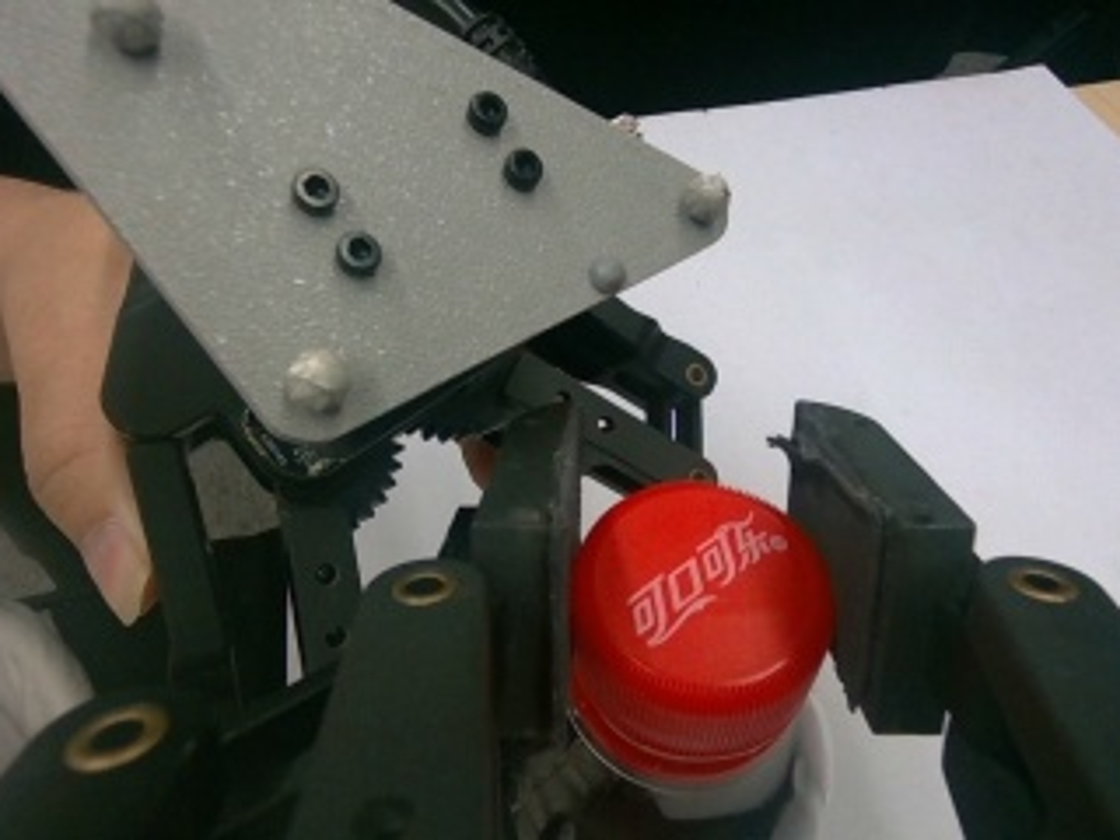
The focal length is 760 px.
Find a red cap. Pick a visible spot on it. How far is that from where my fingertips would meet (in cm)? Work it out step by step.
Where the fingertips would meet: pixel (678, 463), depth ≈ 11.2 cm
Red cap: pixel (705, 617), depth ≈ 7.9 cm
Forward = object depth − fingertip depth = 7.9 − 11.2 = -3.3 cm
Right of the fingertips ≈ 0.0 cm
Down from the fingertips ≈ 1.4 cm
Straight-line distance = √(forward² + right² + down²) = √((-3.3)² + 0.0² + 1.4²) = 3.6 cm
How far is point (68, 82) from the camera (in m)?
0.070
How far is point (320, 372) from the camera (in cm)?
7.2
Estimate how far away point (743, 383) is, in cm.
34.9
